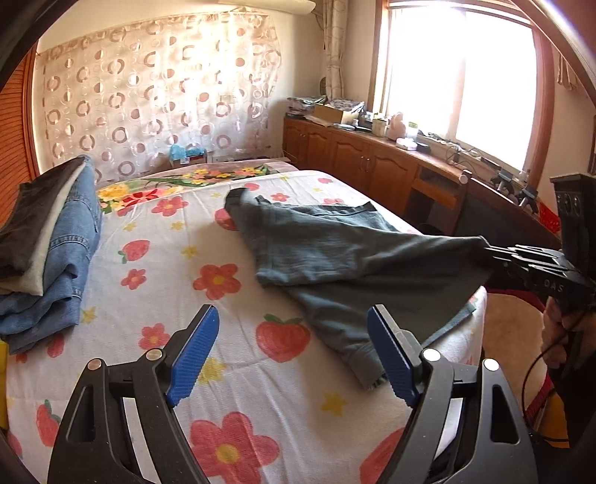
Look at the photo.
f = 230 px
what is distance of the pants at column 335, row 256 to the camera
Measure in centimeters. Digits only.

24.9

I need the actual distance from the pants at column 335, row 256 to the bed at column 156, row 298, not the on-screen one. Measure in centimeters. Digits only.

19.6

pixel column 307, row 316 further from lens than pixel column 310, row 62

no

